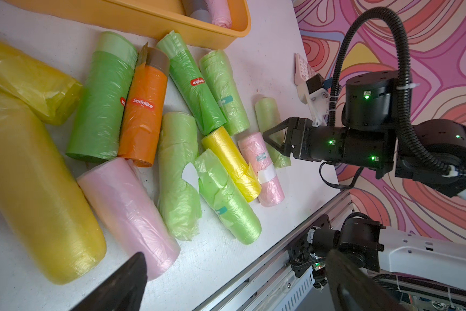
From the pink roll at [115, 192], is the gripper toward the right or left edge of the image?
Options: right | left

right

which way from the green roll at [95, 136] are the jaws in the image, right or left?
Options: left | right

right

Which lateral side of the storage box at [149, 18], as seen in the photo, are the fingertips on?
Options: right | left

right

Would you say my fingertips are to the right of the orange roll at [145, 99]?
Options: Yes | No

Yes

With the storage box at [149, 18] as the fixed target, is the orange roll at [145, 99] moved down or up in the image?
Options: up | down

up

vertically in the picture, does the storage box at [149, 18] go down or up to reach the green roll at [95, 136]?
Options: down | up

down

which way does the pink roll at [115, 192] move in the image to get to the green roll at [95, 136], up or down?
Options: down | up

up

